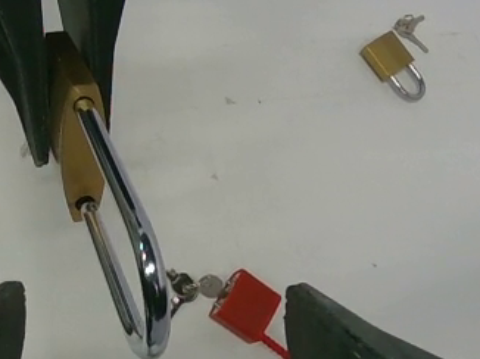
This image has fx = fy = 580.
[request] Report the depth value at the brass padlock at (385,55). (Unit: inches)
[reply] About 17.9 inches from the camera.
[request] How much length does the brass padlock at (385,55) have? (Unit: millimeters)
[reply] Approximately 60 millimeters.
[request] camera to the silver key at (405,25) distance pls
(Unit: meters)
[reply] Approximately 0.485 meters.
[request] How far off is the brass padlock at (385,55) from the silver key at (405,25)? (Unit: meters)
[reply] Somewhere around 0.054 meters.
